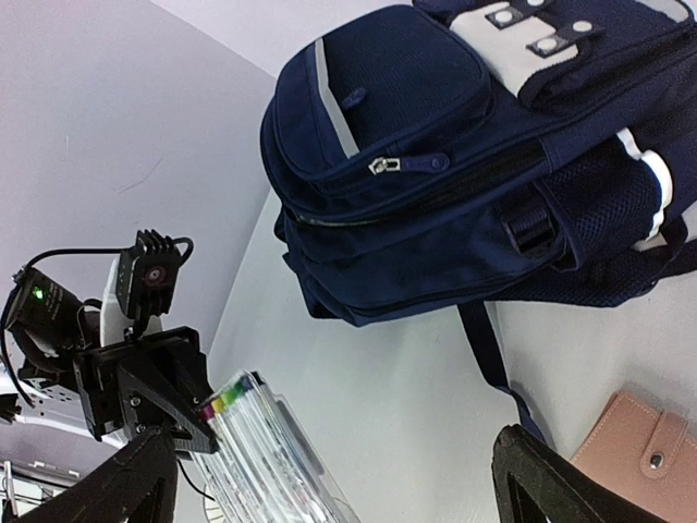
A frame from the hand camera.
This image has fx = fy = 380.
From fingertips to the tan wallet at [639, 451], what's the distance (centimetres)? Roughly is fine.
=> around 22 centimetres
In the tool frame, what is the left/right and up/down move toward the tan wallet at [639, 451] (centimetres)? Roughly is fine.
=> right 19 centimetres / down 10 centimetres
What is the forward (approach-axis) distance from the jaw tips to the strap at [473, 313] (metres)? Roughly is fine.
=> around 0.20 metres
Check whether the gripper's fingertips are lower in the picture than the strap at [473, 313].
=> yes
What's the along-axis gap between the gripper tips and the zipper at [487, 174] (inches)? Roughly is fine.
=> around 6 inches
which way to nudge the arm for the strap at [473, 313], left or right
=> right
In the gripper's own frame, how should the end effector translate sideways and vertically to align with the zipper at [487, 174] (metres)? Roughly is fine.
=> right 0.08 metres / up 0.04 metres
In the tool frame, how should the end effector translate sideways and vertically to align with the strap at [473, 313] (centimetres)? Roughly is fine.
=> right 11 centimetres / down 9 centimetres
